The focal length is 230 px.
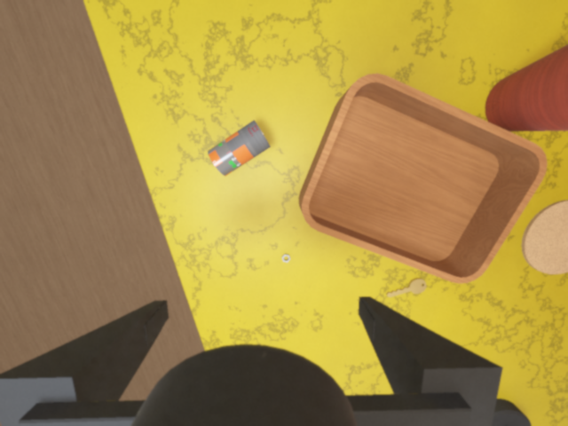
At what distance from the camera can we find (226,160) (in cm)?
23.7

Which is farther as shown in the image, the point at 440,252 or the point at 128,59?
the point at 440,252

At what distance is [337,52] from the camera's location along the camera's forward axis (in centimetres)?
24.6

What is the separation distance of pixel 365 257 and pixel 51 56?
4.651 ft

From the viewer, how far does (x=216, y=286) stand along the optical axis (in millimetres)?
303

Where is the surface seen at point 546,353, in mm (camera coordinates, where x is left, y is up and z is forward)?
(-384, -206, 331)

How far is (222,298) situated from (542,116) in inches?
15.37

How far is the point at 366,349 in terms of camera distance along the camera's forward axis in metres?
0.326

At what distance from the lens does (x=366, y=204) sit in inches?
10.96

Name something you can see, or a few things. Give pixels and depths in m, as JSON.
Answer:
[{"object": "coaster", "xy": [548, 240], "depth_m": 0.289}, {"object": "key", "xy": [412, 287], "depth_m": 0.302}, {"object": "tray", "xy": [419, 179], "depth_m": 0.273}, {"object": "battery", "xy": [238, 148], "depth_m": 0.234}]

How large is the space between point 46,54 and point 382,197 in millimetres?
1416

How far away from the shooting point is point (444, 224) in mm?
285

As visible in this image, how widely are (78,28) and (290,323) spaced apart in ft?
4.447

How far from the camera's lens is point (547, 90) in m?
0.191

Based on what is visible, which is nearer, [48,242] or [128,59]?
[128,59]

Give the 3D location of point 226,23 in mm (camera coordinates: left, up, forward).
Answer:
(61, 200, 239)

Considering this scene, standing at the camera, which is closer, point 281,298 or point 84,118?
point 281,298

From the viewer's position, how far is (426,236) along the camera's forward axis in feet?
0.944
